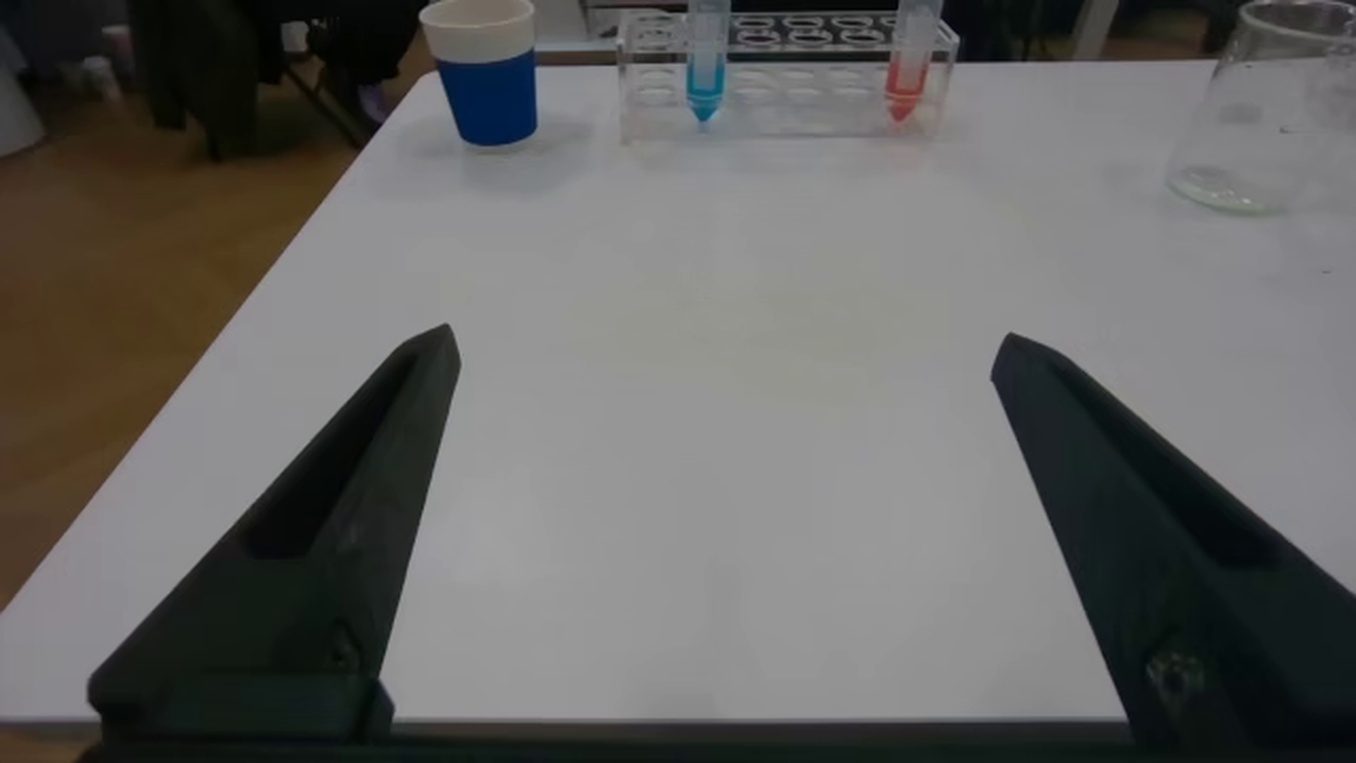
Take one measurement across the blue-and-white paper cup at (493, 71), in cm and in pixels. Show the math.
True span ≈ 6.1 cm
Opposite edges: (441, 74), (532, 70)
Span in pixels = sqrt((532 - 441)^2 + (74 - 70)^2) = 91 px
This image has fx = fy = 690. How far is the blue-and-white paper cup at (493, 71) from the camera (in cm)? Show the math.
Distance = focal length * true span / span in pixels = 690 * 6.1 / 91 = 46.3 cm
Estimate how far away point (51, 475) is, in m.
1.22
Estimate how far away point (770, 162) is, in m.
0.49
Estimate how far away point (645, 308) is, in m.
0.36
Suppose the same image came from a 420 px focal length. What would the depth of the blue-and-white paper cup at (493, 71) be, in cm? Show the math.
Distance = focal length * true span / span in pixels = 420 * 6.1 / 91 = 28.2 cm
